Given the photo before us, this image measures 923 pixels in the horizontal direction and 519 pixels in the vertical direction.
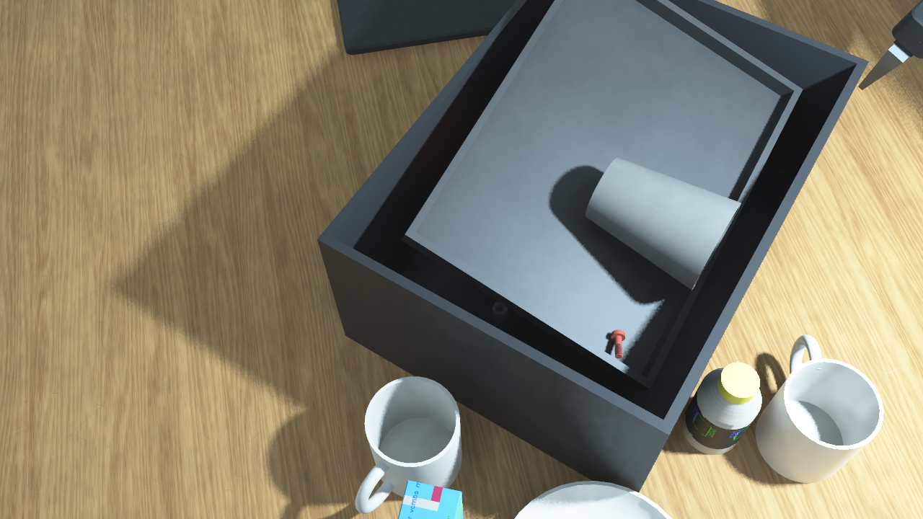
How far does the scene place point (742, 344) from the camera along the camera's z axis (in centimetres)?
82.8

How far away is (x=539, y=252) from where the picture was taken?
0.74 m

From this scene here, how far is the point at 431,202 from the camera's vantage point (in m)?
0.71

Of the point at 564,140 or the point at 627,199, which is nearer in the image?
the point at 627,199

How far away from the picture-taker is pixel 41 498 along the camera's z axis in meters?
0.77

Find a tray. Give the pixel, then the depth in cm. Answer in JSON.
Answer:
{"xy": [562, 147], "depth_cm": 76.3}

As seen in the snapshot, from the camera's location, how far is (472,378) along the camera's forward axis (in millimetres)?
737

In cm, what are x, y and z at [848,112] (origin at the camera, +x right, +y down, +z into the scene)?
(41.9, -16.0, 96.7)

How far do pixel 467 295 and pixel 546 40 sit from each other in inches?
9.79

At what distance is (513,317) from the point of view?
0.84 metres

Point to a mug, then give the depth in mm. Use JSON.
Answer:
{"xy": [821, 412], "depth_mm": 788}

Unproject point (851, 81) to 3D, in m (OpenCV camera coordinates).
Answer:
(0.335, -0.153, 0.766)

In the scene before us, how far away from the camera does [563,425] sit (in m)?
0.70

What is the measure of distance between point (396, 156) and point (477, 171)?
6.8cm

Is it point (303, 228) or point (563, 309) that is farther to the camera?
point (303, 228)

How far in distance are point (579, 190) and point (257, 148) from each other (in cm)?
38.0

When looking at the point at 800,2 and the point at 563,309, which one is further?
the point at 800,2

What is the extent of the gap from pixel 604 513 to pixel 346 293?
0.28m

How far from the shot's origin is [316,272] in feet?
2.87
